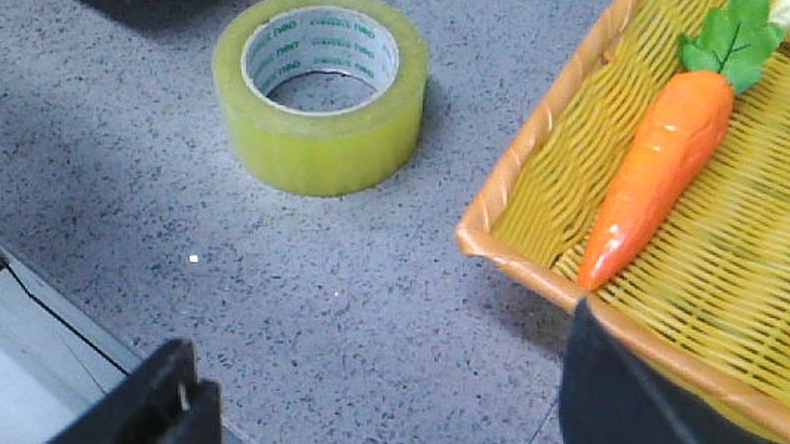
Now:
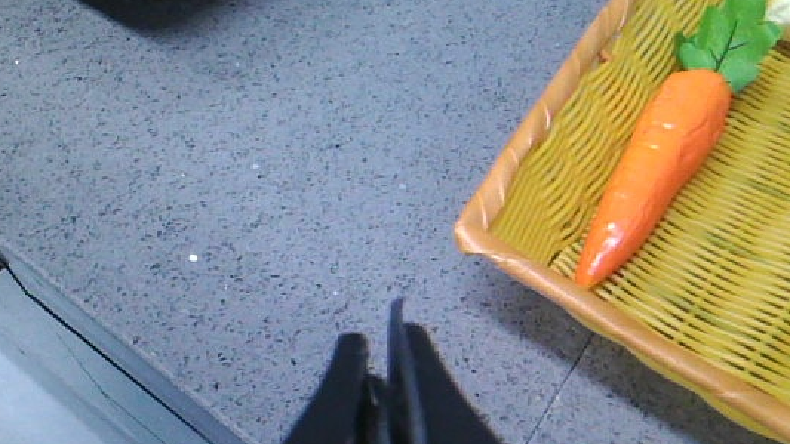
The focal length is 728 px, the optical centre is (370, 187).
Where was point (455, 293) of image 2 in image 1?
[457, 295]
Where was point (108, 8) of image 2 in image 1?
[110, 8]
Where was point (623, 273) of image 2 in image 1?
[625, 275]
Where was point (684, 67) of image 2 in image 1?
[686, 69]
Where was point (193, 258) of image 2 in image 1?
[194, 259]
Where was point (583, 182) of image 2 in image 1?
[585, 184]
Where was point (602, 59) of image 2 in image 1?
[605, 61]
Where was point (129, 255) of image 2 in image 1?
[130, 256]
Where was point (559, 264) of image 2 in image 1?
[561, 266]
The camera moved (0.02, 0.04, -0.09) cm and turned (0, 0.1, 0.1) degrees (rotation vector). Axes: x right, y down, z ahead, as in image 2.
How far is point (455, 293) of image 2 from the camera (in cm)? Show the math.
In image 1: (457, 295)
Lens distortion: small
Corrected for the turn = (457, 295) rotated by (0, -0.1, -0.1) degrees = (456, 295)
Parallax in y = 295 − 293 = 2 px, too small to triangulate
Depth ≈ 34.9 cm
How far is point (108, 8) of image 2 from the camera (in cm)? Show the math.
In image 1: (110, 8)
Lens distortion: small
Corrected for the turn = (110, 8) rotated by (0, -0.1, -0.1) degrees = (108, 8)
Parallax in x = 108 − 108 = 0 px, too small to triangulate
Depth ≈ 46.7 cm
